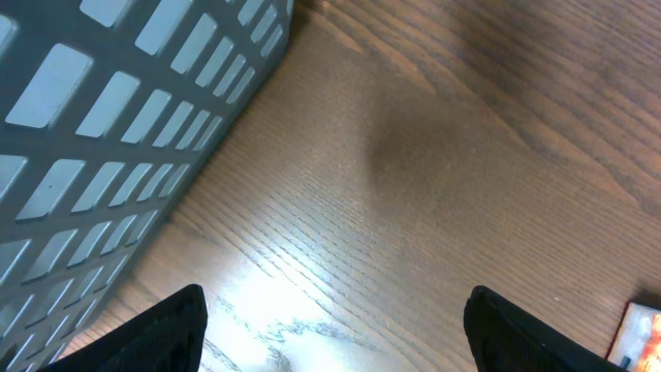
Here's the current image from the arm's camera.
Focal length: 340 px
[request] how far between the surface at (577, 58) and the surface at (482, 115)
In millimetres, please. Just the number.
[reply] 78
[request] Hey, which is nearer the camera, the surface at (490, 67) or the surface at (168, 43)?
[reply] surface at (168, 43)
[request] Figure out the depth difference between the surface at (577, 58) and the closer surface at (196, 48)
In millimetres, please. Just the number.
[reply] 97
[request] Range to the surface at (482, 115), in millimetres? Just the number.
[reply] 246
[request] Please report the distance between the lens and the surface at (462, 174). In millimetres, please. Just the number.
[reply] 246
